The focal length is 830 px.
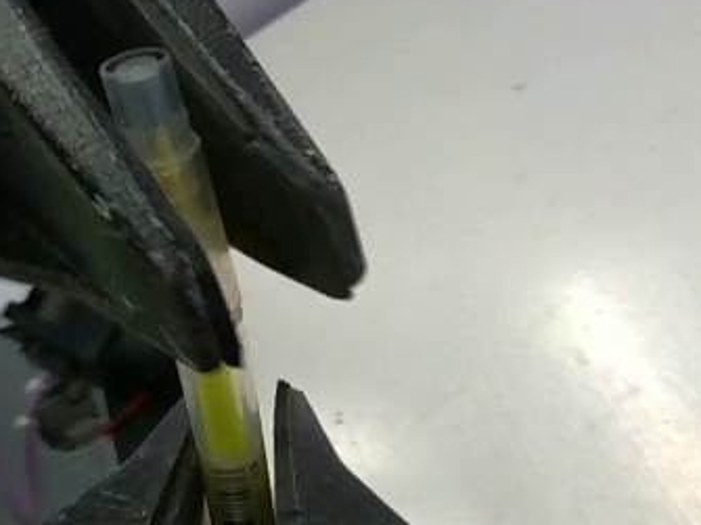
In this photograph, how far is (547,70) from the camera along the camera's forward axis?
0.63 meters

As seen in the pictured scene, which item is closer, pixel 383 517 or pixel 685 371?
pixel 383 517

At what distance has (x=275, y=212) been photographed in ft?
0.31

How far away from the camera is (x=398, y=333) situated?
57.1cm

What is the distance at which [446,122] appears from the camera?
644 millimetres

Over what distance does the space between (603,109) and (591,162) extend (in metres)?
0.04

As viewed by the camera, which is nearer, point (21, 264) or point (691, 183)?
point (21, 264)

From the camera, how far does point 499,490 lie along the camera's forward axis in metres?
0.50

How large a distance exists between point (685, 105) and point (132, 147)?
55.5cm

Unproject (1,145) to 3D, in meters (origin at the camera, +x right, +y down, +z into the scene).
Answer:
(-0.046, -0.016, 0.106)

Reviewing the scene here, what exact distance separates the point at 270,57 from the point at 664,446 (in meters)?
0.47

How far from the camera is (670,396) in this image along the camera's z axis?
488 mm

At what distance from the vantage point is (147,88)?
3.35 inches

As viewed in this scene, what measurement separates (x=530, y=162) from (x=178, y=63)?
0.53 metres

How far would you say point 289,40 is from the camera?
0.75m

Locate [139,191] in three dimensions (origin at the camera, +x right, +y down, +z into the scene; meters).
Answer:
(-0.022, -0.007, 0.083)

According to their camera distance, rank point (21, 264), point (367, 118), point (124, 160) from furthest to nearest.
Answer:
point (367, 118) > point (21, 264) > point (124, 160)

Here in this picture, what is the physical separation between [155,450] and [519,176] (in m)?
0.52

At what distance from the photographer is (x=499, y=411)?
1.705 ft

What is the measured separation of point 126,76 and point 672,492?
17.78 inches

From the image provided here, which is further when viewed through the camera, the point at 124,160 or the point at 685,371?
the point at 685,371

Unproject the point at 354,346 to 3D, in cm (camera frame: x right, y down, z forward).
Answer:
(0.2, 5.9, 57.9)

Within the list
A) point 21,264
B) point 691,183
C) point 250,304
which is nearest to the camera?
point 21,264
